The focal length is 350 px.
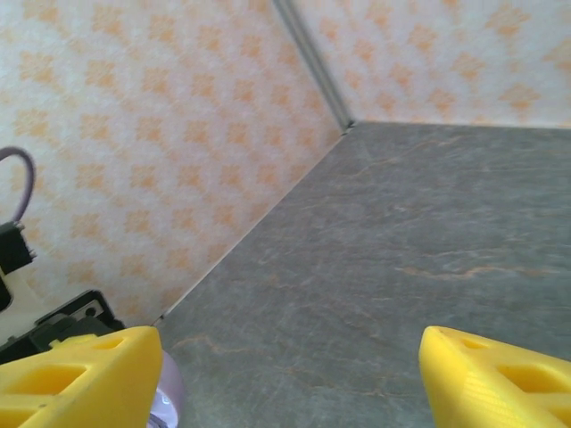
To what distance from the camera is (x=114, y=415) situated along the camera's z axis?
2.79 inches

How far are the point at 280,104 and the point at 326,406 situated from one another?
2.118ft

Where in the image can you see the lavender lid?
(169, 392)

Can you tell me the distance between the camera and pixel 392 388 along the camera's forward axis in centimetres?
37.7

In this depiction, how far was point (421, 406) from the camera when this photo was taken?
1.147 feet

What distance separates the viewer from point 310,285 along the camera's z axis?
552 mm

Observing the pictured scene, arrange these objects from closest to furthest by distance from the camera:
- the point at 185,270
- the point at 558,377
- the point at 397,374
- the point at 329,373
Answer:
the point at 558,377, the point at 397,374, the point at 329,373, the point at 185,270

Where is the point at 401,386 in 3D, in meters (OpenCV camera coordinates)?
(0.122, 0.189, 0.373)

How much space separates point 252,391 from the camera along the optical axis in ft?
1.53

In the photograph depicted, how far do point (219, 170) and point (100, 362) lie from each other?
735mm

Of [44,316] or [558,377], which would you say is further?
[44,316]

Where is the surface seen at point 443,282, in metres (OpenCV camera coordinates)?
(0.194, 0.089, 0.434)

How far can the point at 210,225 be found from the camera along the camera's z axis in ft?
2.64

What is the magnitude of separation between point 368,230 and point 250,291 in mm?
234

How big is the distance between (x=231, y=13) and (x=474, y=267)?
661mm

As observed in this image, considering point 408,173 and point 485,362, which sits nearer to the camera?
point 485,362

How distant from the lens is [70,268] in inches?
26.19

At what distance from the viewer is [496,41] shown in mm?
516
